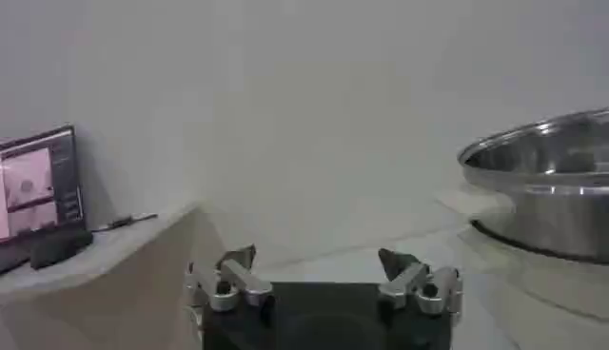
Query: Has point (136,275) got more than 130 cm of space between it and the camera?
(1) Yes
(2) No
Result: (2) No
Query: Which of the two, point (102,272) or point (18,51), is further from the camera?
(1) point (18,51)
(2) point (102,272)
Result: (1) point (18,51)
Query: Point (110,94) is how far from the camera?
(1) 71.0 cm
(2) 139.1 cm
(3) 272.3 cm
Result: (1) 71.0 cm
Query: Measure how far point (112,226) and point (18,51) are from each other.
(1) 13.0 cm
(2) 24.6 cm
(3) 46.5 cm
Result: (3) 46.5 cm
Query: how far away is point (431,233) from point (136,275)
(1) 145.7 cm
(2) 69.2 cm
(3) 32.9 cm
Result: (2) 69.2 cm
